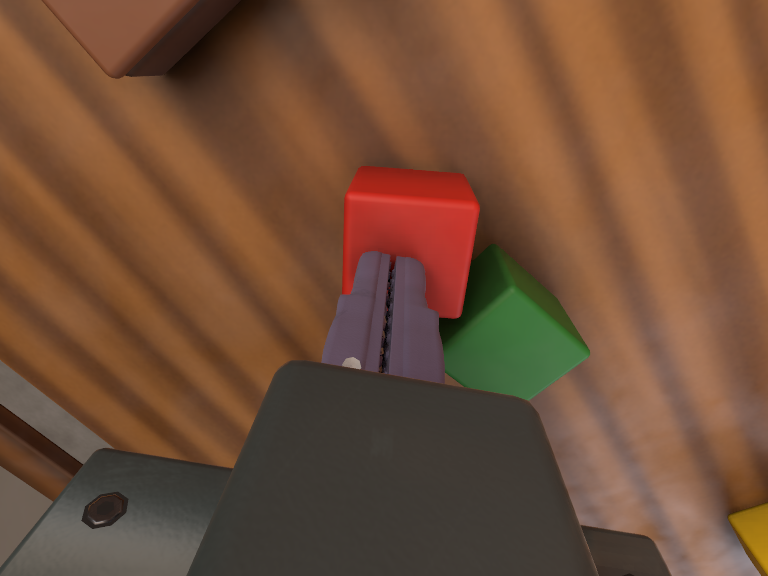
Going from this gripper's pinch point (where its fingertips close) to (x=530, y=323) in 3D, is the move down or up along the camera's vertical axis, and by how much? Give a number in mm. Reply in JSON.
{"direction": "down", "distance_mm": 20}

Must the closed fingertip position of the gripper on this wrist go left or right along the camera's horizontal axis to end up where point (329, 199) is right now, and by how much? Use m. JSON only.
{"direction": "left", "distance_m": 0.029}

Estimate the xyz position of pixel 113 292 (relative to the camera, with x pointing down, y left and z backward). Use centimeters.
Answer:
(0.2, 14.9, -23.9)

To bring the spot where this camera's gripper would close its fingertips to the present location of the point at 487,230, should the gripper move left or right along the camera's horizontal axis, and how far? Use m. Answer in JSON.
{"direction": "right", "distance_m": 0.048}

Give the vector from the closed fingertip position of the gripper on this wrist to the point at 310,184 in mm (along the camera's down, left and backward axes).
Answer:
(-44, 37, -37)

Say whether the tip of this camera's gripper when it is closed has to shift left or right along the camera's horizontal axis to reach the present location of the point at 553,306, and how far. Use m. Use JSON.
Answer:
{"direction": "right", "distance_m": 0.075}

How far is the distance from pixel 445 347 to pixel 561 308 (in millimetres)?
66

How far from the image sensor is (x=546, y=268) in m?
0.22

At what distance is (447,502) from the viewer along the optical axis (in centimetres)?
3.7

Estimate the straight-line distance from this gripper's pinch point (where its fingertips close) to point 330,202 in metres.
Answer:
0.06

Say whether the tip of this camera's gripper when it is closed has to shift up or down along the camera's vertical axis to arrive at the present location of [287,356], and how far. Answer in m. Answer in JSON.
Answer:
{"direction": "down", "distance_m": 0.045}

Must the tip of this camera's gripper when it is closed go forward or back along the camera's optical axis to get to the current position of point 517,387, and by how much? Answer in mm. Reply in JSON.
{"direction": "forward", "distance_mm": 23}

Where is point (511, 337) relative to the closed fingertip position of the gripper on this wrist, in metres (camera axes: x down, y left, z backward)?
(0.026, -0.051, -0.011)

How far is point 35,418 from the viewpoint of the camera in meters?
1.63

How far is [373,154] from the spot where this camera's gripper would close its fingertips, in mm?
63

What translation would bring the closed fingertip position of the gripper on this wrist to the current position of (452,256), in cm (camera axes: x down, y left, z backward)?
(-0.7, -2.4, 0.4)

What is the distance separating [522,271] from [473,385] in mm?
59

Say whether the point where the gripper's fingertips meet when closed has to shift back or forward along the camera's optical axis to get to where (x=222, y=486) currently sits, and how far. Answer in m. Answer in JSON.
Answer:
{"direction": "back", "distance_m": 0.111}

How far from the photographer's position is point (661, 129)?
186 millimetres

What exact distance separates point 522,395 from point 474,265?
0.06 meters
